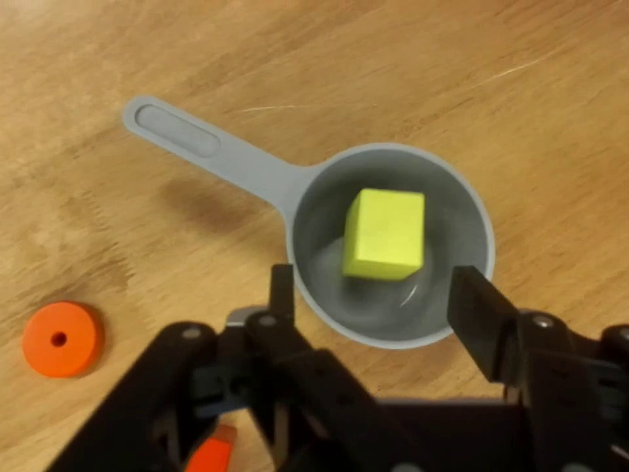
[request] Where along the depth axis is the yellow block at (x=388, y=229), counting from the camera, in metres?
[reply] 0.22 meters.
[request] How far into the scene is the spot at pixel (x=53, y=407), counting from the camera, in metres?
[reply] 0.23 meters.
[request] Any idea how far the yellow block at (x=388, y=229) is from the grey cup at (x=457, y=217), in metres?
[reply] 0.03 meters.
